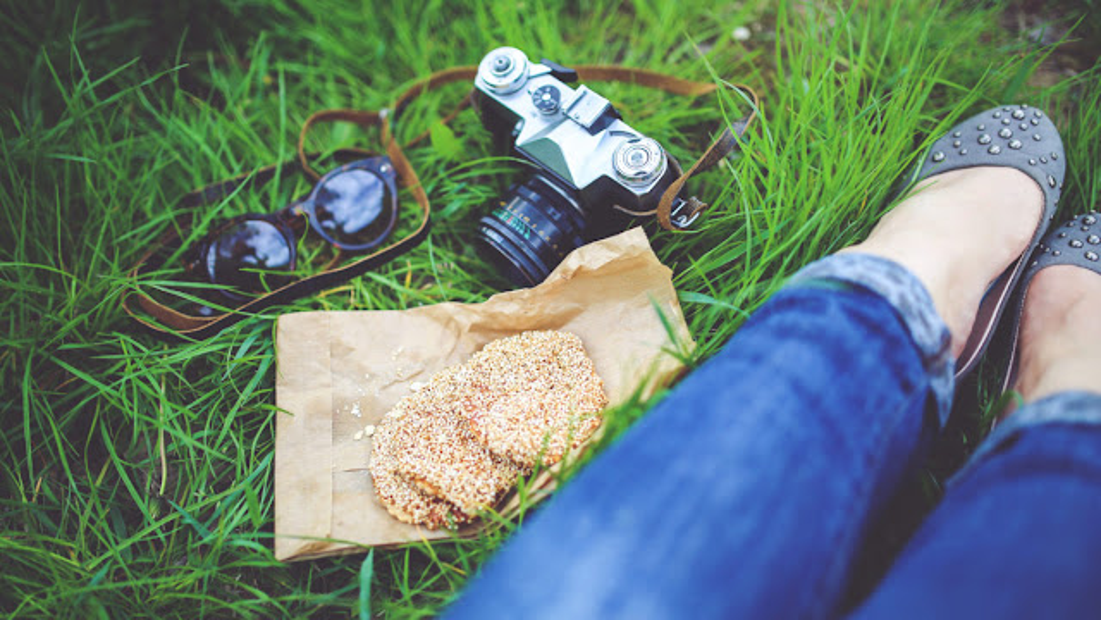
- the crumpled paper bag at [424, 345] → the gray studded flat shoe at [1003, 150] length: 353 mm.
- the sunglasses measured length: 141 mm.
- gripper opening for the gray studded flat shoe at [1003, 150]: 85 mm.
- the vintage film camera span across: 113 mm.
